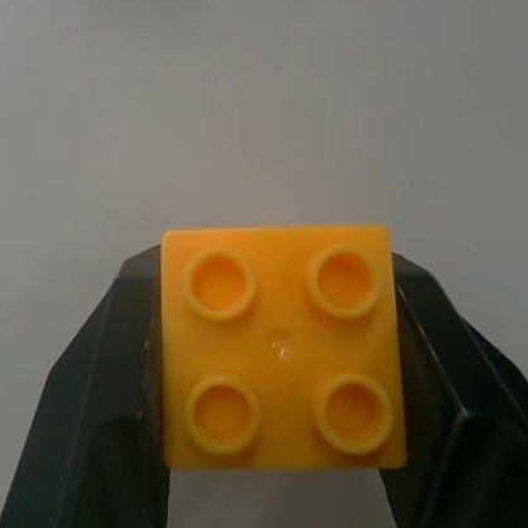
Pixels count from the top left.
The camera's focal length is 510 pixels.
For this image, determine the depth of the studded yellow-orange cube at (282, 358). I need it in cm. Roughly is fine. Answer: 7 centimetres.
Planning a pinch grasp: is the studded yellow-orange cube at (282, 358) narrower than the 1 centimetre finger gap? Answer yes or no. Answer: No.
